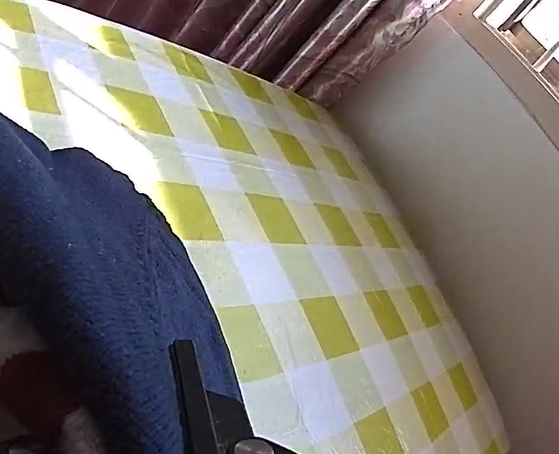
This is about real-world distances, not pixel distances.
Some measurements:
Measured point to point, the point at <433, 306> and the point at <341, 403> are 11.6 inches apart.
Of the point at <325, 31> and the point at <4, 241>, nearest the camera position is the point at <4, 241>.
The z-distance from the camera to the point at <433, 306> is 24.7 inches.
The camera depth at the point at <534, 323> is 24.2 inches.
